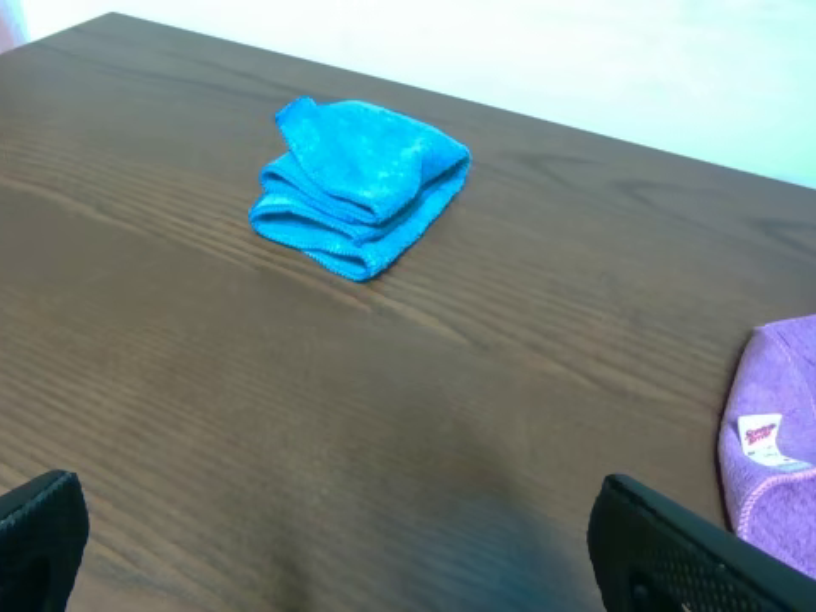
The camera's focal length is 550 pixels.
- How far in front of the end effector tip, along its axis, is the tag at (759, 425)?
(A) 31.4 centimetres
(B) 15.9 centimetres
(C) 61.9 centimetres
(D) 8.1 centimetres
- B
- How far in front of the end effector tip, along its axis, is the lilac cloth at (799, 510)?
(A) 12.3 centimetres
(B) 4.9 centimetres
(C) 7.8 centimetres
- A
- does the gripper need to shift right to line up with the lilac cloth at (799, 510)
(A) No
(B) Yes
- B
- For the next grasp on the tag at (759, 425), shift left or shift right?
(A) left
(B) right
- B
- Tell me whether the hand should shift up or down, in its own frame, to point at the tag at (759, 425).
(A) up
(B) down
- B
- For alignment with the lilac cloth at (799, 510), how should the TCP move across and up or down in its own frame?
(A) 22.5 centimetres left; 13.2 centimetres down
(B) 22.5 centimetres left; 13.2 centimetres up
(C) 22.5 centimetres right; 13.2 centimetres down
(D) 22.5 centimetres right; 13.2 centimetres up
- C
